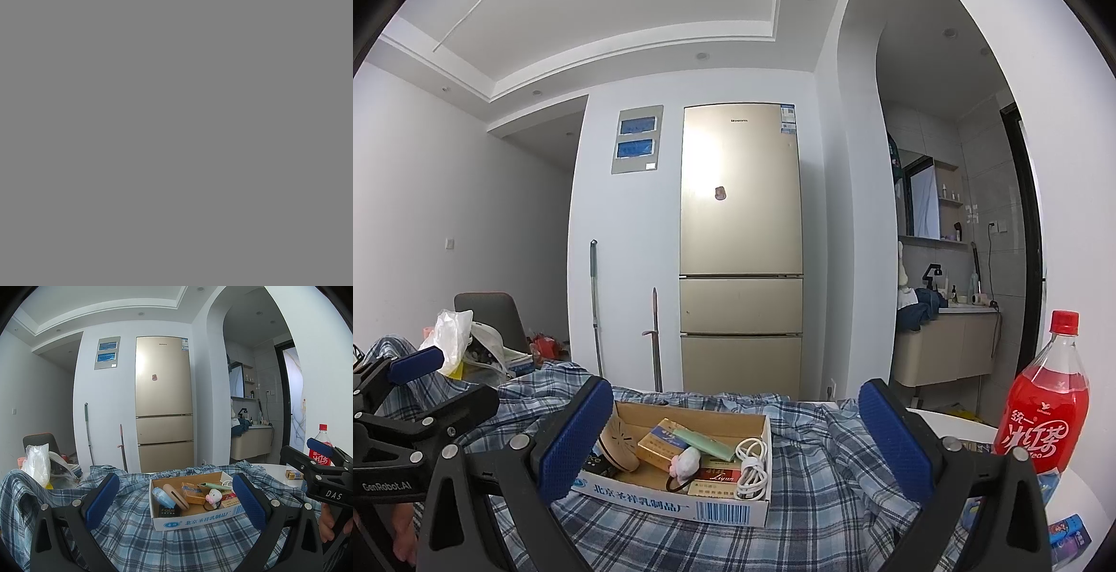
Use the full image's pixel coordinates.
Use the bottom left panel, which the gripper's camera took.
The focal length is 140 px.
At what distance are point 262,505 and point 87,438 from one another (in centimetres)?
188.7

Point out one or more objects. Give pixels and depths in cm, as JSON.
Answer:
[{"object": "cardboard box", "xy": [194, 519], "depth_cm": 22.7}]

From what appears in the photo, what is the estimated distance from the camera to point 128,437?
1.630m

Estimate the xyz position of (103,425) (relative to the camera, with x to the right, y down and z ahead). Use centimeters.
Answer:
(-93.1, -11.2, 153.9)

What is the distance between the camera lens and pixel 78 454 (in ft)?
4.895

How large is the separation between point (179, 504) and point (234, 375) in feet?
7.425

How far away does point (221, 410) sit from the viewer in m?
1.415

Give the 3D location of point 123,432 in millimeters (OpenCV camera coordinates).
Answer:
(-659, -22, 1608)

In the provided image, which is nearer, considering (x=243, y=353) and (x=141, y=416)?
(x=141, y=416)

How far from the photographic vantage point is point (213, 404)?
139.0 centimetres

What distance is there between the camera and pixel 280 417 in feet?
5.348

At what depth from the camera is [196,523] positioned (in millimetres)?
231

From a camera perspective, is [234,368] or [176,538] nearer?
[176,538]

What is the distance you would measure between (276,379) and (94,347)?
9.048 feet

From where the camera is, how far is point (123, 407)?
1.571 meters

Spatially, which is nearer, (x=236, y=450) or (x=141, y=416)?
(x=141, y=416)

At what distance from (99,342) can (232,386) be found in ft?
7.155

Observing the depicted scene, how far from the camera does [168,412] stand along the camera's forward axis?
1.209 meters
